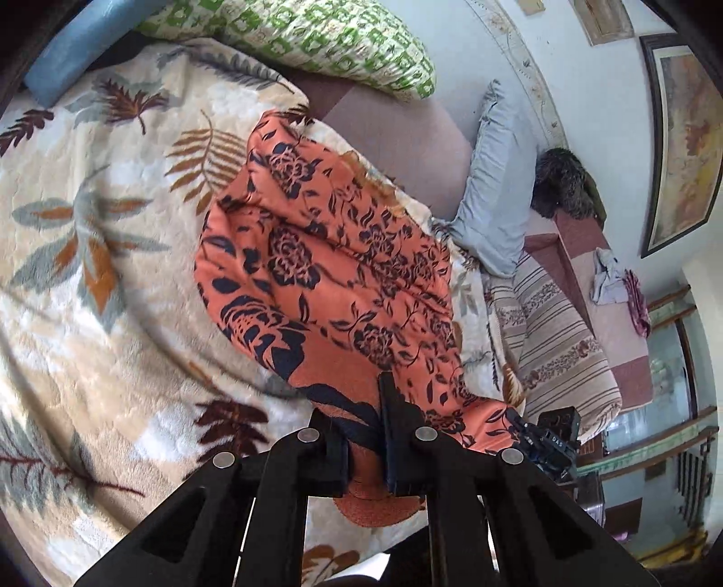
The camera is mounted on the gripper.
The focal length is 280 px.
Prompt: From where the camera stands, is the striped rolled blanket seen at (561, 342) or the grey-blue pillow seen at (497, 180) closer?
(A) the grey-blue pillow
(B) the striped rolled blanket
Response: A

Prompt: Measure the spot at (284, 282) to the grey-blue pillow seen at (497, 180), straight line.
(A) 117.9 cm
(B) 67.7 cm
(C) 357.5 cm
(D) 205.3 cm
Response: B

Prompt: Which is at a greater distance from the camera, the spot at (581, 272) or the spot at (486, 462)?
(A) the spot at (581, 272)
(B) the spot at (486, 462)
Response: A

Prompt: How distant is the spot at (581, 272) from the striped rolled blanket seen at (561, 342)?
(A) 64.9 cm
(B) 32.3 cm
Response: B

Prompt: the depth at the spot at (507, 308)?
(A) 87.0 cm
(B) 44.0 cm
(C) 61.9 cm
Response: A

